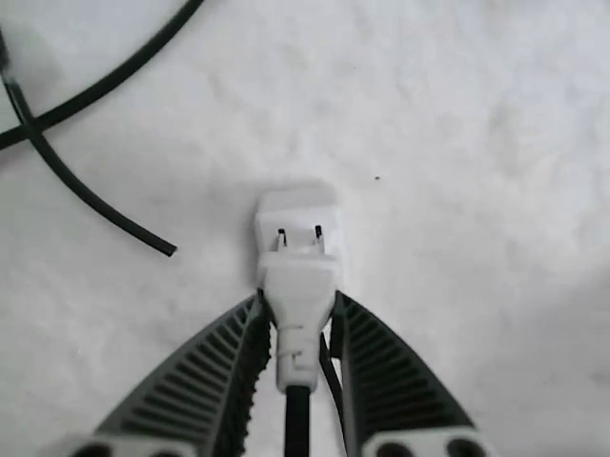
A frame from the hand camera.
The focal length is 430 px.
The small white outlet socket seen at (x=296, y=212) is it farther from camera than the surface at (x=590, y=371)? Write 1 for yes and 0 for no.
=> 0
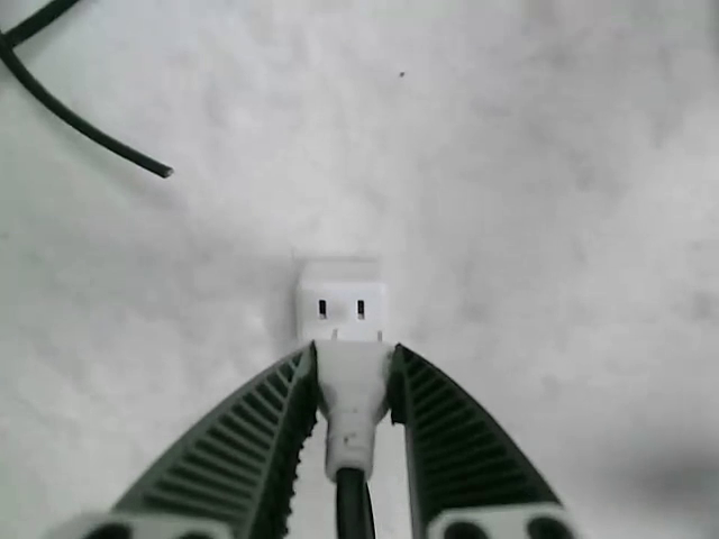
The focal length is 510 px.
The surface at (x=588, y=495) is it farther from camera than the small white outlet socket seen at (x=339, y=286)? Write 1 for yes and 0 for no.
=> 1
